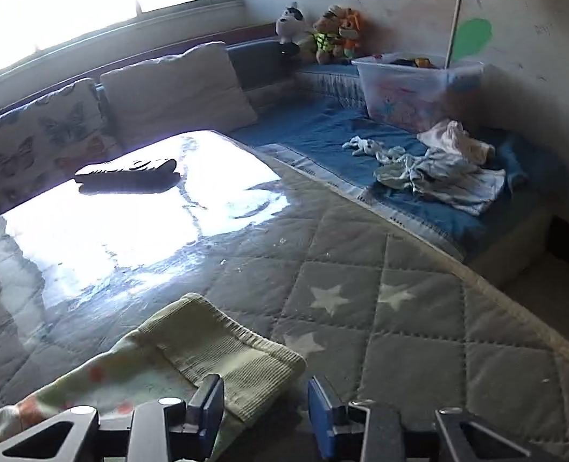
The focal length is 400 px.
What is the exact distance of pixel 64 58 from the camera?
6.765ft

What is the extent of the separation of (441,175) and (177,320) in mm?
895

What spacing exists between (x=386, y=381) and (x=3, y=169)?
1.795 meters

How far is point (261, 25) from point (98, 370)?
7.867 ft

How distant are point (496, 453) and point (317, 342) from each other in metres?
0.141

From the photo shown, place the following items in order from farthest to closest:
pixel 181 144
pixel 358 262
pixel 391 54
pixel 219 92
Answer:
pixel 219 92 → pixel 391 54 → pixel 181 144 → pixel 358 262

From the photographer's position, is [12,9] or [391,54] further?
[12,9]

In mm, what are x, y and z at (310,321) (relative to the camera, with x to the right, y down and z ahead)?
(15, 50, 218)

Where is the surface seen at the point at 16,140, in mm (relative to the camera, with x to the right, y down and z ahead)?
(-1128, -431, 1418)

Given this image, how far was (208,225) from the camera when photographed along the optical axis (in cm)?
33.4

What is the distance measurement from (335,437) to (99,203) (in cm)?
42.0

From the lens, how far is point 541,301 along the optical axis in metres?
1.046

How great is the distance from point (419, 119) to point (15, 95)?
2.233 meters

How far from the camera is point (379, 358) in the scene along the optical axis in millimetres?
188

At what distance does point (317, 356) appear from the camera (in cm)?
19.6

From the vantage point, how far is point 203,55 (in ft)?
5.632

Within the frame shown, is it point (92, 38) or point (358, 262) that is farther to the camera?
point (92, 38)

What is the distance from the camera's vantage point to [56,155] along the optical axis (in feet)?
4.904

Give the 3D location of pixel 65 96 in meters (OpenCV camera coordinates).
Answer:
(-0.923, -0.614, 1.487)

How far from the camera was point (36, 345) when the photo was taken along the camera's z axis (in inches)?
9.10

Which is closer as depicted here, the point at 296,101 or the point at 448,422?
the point at 448,422

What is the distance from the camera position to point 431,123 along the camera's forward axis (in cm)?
124.0

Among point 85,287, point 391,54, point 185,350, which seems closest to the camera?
point 185,350
